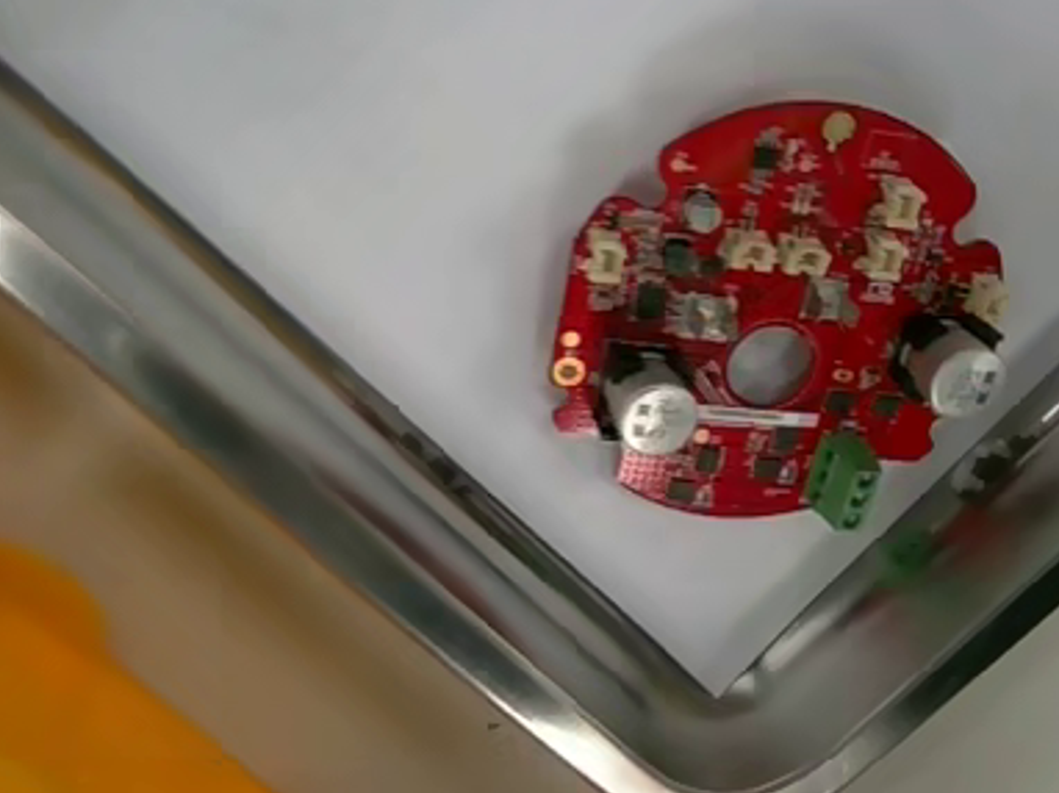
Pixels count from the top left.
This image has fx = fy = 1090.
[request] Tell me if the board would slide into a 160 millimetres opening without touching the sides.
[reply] yes
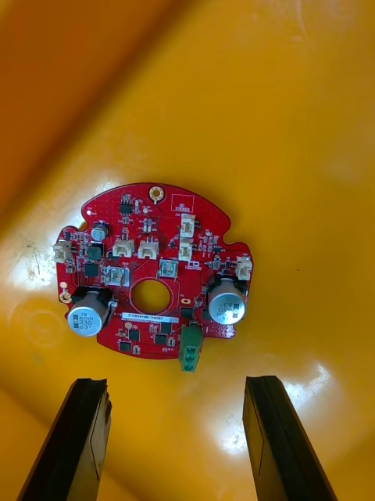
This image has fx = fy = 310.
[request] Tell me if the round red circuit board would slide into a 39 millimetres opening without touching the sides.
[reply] no
